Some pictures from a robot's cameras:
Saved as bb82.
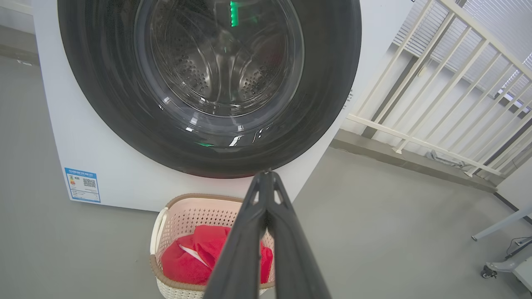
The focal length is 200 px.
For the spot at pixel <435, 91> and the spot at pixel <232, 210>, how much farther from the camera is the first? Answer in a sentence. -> From the viewpoint, the spot at pixel <435, 91> is farther than the spot at pixel <232, 210> by approximately 88.0 cm.
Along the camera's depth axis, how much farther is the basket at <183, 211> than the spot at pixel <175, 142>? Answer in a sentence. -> The difference in camera distance, the basket at <183, 211> minus the spot at pixel <175, 142>, is 8.8 cm.
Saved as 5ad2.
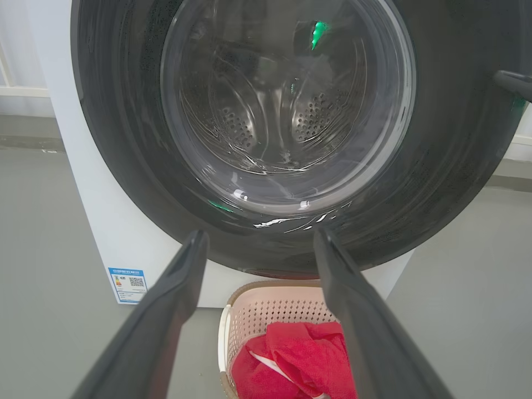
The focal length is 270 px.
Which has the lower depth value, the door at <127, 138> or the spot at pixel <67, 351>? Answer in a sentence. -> Of the door at <127, 138> and the spot at pixel <67, 351>, the shallower in depth is the door at <127, 138>.
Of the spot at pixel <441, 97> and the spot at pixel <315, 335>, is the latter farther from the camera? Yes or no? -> yes
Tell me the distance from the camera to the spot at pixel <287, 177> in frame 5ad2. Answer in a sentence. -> Relative to the camera, the spot at pixel <287, 177> in frame 5ad2 sits at a depth of 42.8 cm.
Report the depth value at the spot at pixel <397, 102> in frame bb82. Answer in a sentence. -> The depth of the spot at pixel <397, 102> in frame bb82 is 147.0 cm.
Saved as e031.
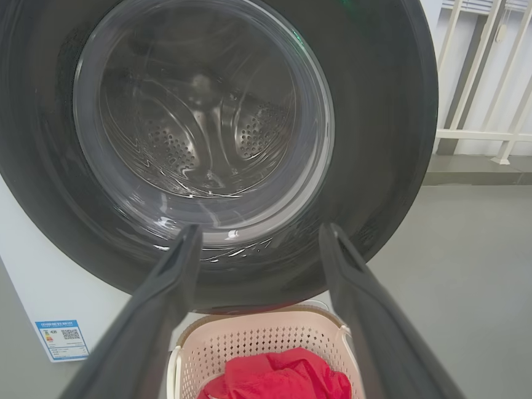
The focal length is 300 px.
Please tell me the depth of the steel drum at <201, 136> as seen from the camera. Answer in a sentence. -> The distance from the camera to the steel drum at <201, 136> is 41.0 cm.
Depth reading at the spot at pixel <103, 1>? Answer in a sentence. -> Relative to the camera, the spot at pixel <103, 1> sits at a depth of 27.3 cm.
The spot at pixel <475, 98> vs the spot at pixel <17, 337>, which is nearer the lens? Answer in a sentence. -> Out of the spot at pixel <475, 98> and the spot at pixel <17, 337>, closest to the camera is the spot at pixel <17, 337>.
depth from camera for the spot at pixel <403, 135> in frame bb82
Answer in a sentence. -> The depth at the spot at pixel <403, 135> in frame bb82 is 159.4 cm.
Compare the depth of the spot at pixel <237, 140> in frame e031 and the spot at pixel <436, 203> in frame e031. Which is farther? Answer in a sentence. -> Seen from the camera, of the spot at pixel <237, 140> in frame e031 and the spot at pixel <436, 203> in frame e031 the further one is the spot at pixel <436, 203> in frame e031.
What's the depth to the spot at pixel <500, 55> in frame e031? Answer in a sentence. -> Relative to the camera, the spot at pixel <500, 55> in frame e031 sits at a depth of 128.0 cm.
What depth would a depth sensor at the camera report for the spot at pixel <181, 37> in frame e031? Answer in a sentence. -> The spot at pixel <181, 37> in frame e031 lies at roughly 33.0 cm from the camera.
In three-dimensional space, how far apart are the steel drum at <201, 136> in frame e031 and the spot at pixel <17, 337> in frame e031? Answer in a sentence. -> The real-world distance between the steel drum at <201, 136> in frame e031 and the spot at pixel <17, 337> in frame e031 is approximately 57.7 cm.
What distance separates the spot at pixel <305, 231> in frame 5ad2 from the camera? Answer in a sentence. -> The depth of the spot at pixel <305, 231> in frame 5ad2 is 41.1 cm.
